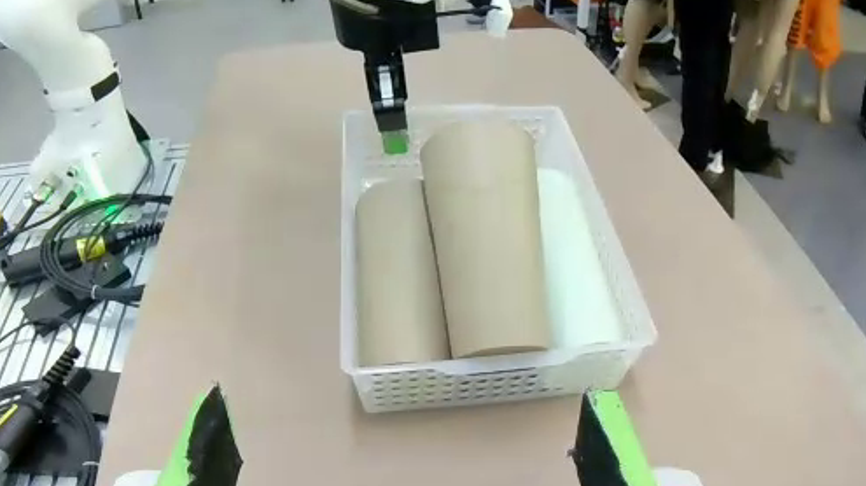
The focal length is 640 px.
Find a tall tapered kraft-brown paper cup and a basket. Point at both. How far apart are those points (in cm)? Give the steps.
Tall tapered kraft-brown paper cup: at (478, 163), depth ≈ 42.3 cm
Basket: at (567, 369), depth ≈ 41.1 cm
Gap in the image plane ≈ 15.2 cm
Depth gap = 42.3 - 41.1 = 1.2 cm
Straight-line distance = √(gap in the image plane² + depth gap²) = √(15.2² + 1.2²) = 15.2 cm
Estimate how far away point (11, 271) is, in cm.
75.0
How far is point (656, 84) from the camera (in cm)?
266.7
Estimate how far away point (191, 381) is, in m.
0.473
